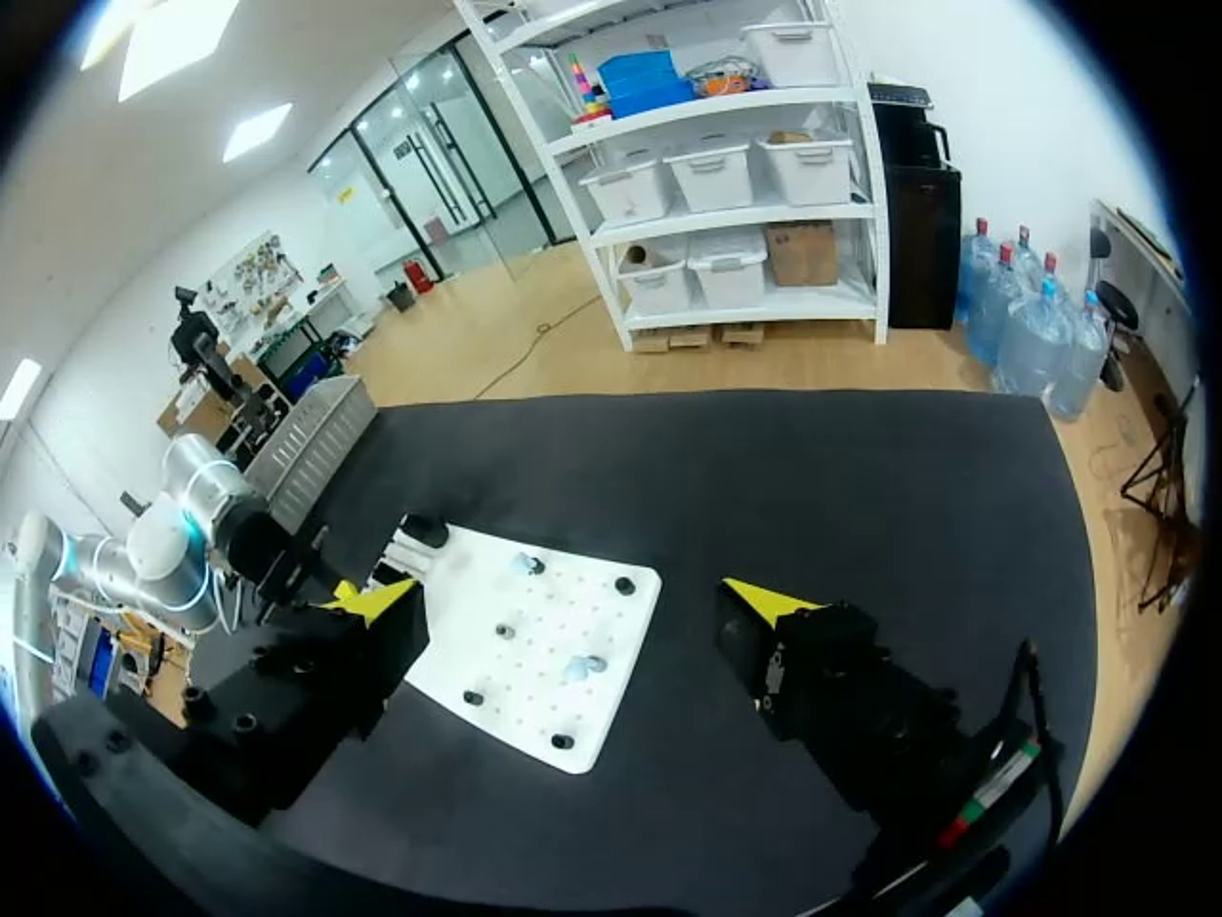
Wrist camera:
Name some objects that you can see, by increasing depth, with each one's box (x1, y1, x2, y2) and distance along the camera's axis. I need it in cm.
- white pegboard: [382, 525, 661, 774]; 27.1 cm
- gray plastic crate: [244, 376, 376, 533]; 51.9 cm
- white storage bin: [756, 134, 852, 206]; 88.1 cm
- white storage bin: [664, 134, 754, 212]; 107.5 cm
- white storage bin: [579, 149, 672, 224]; 124.0 cm
- cardboard box: [766, 222, 838, 287]; 128.7 cm
- white storage bin: [687, 225, 768, 309]; 132.9 cm
- white storage bin: [617, 243, 693, 315]; 152.2 cm
- red fire extinguisher: [403, 260, 433, 294]; 377.8 cm

